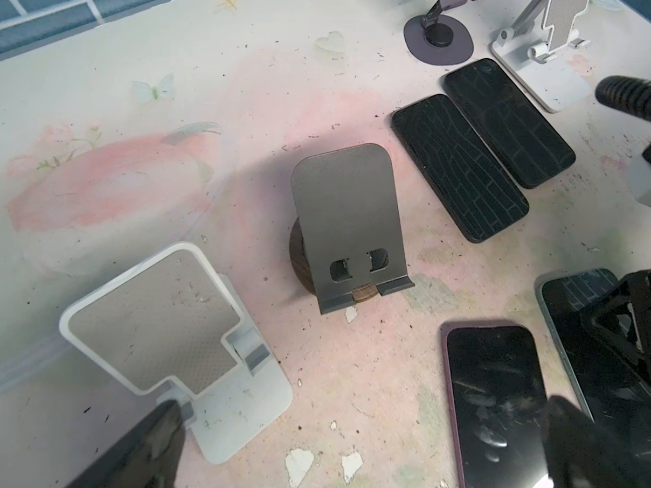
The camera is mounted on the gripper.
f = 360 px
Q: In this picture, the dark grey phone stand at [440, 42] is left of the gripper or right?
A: right
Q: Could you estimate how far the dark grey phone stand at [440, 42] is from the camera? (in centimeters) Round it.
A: about 42 cm
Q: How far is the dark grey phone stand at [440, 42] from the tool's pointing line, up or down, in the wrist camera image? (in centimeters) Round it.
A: 5 cm up
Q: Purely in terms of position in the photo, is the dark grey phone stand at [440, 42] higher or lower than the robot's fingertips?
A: higher
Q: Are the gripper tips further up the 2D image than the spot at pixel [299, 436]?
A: yes
